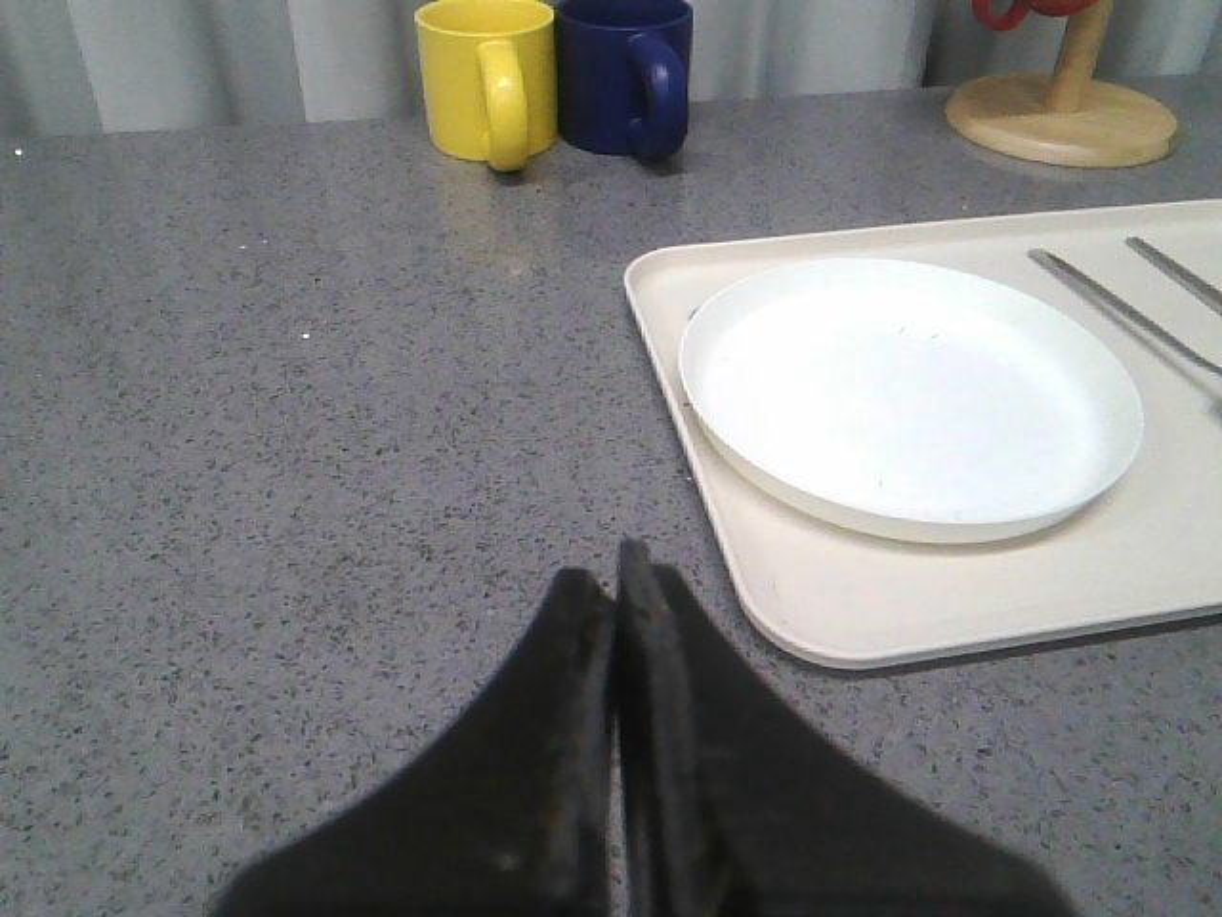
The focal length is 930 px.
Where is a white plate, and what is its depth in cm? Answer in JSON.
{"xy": [905, 400], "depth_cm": 40.3}
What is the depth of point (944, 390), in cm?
40.8
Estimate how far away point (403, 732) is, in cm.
28.0
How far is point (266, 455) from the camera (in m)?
0.38
